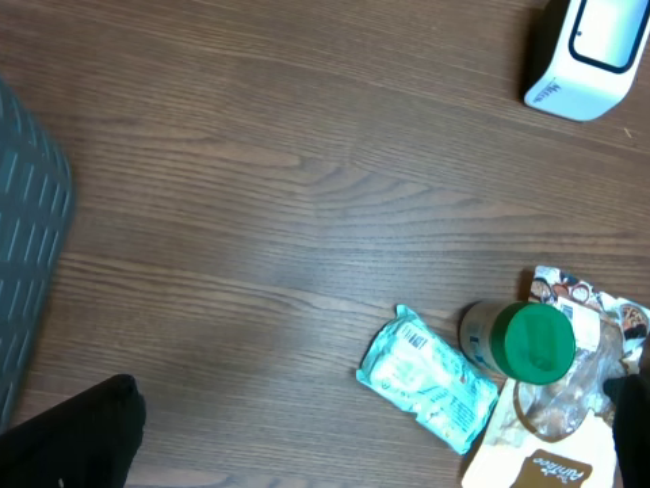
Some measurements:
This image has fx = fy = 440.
Relative to the camera, point column 522, row 389 sits at a depth of 40.3 cm.
Seen from the camera, of point column 547, row 465 and point column 630, row 174 the further one is point column 630, row 174.
From where the picture was taken, point column 26, row 87 is about 39.1 cm away.
The actual distance between point column 509, row 198 and point column 26, row 87 is close to 45.5 cm.
From the lens, point column 354, row 468 is about 39.2 cm away.
The distance separating point column 547, row 465 and point column 630, row 174 is roughly 32.5 cm.
